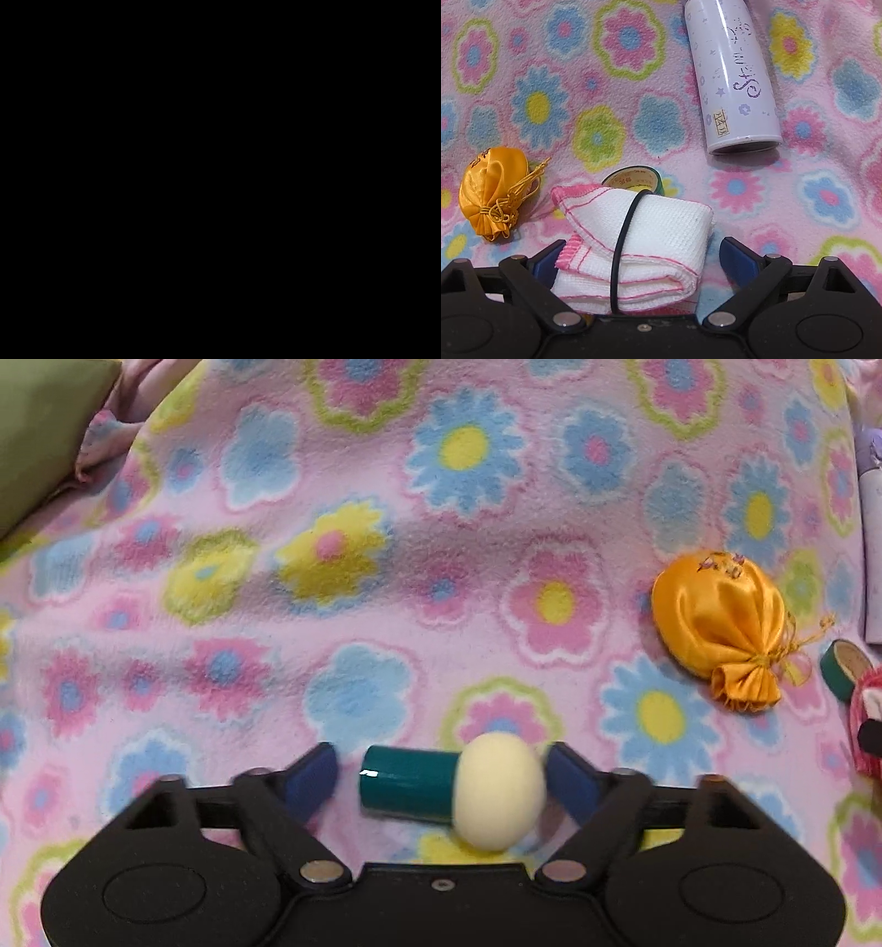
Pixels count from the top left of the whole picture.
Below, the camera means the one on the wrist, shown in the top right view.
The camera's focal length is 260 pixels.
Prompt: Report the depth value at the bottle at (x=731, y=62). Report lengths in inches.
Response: 7.4 in.

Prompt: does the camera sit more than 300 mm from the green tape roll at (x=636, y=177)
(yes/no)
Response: No.

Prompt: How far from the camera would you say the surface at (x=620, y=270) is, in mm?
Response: 101 mm.

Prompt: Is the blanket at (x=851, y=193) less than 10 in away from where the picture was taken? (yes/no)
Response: Yes.

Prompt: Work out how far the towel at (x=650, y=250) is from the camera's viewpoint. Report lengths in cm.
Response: 10.3 cm.

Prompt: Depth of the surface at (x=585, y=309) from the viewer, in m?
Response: 0.099 m.

